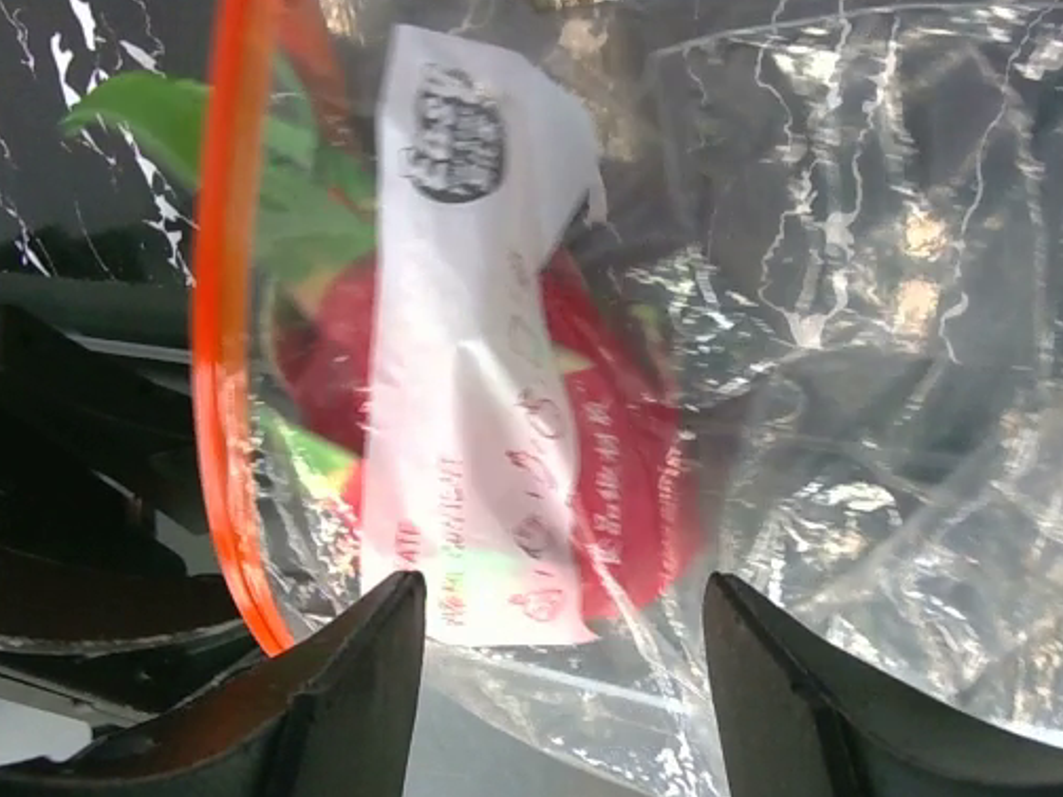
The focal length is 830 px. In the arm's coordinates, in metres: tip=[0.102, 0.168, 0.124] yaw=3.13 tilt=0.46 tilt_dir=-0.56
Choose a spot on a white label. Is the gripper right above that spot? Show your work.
White label: pixel (487, 146)
Spot straight below the gripper: (721, 329)
Gap right in the image ≈ -0.044 m
Gap up in the image ≈ 0.058 m
Image right, in the arm's axes = (cos(yaw), sin(yaw)) = (cos(3.13), sin(3.13)) = (-1.000, 0.012)
Image up, in the arm's axes = (-sin(yaw), cos(yaw)) = (-0.012, -1.000)
Move = gap right × image right + gap up × image up = -0.044 × (-1.000, 0.012) + 0.058 × (-0.012, -1.000) = (0.043, -0.059) m
Goal = tip + move = (0.102, 0.168) + (0.043, -0.059) = (0.145, 0.109) m
Distance to move = √(0.043² + (-0.059)²) = 0.073 m
Lined up (within 0.02 m)? 0.073 ≥ 0.02, so no
